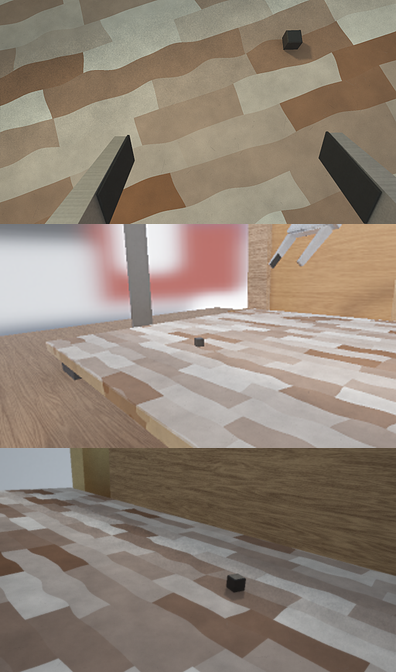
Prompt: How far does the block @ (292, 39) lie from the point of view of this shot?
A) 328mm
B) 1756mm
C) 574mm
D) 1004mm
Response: A

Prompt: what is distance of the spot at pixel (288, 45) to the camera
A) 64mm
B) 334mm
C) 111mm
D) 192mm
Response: B

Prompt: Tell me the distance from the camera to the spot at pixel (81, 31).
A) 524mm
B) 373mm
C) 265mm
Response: B

